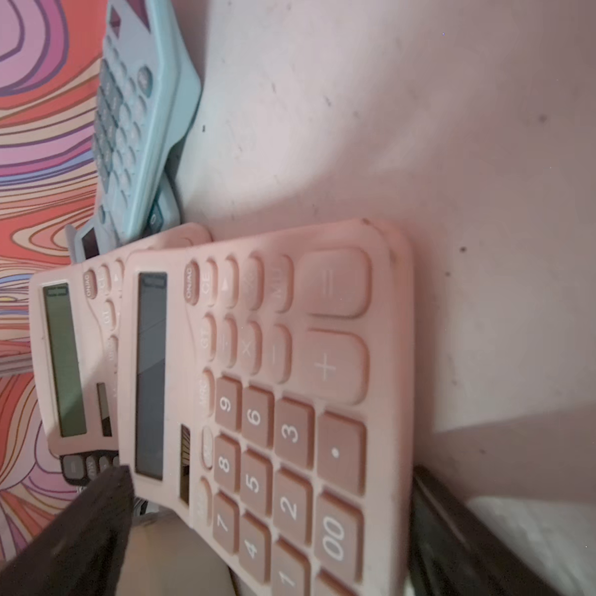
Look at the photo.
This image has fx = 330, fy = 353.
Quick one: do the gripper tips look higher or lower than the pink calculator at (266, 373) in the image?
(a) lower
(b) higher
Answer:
a
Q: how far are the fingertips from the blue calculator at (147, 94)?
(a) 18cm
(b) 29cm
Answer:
a
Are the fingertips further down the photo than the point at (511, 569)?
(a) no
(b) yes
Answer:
a
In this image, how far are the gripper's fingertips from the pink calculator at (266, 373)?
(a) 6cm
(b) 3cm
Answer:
b
